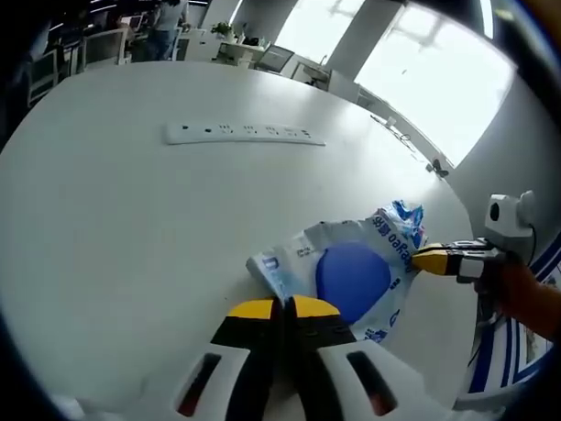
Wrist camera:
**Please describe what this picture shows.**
A gripper with yellow-tipped fingers is over a white table holding a blue and white packet and a power strip, while another gripper reaches in from the right and an office area is visible behind.

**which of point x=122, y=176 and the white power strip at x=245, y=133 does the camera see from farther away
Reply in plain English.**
Depth comparison of point x=122, y=176 and the white power strip at x=245, y=133: the farther is the white power strip at x=245, y=133.

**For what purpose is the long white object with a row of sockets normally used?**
It is normally used to supply electricity to several devices at once.

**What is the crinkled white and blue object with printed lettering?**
A plastic packet

